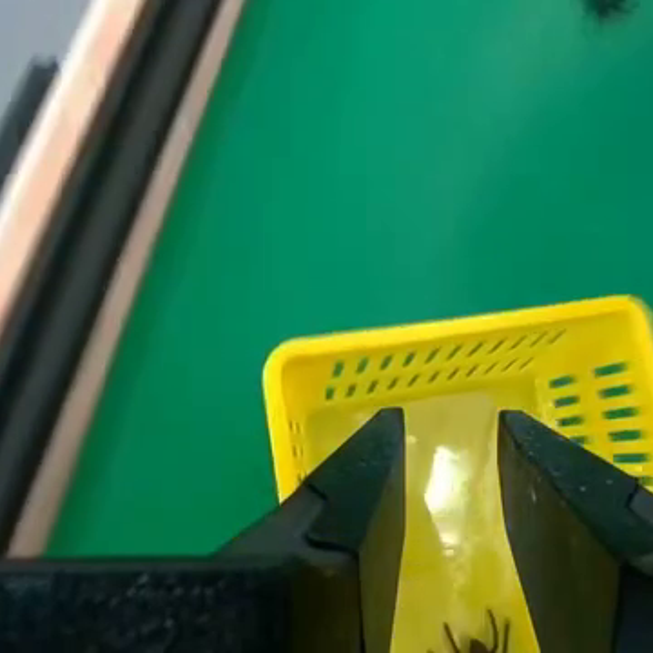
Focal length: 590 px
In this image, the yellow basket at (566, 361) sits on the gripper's right.
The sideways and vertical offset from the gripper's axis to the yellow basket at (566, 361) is 1.8 inches to the right and 0.8 inches down.
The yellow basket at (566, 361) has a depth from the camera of 7.8 inches.
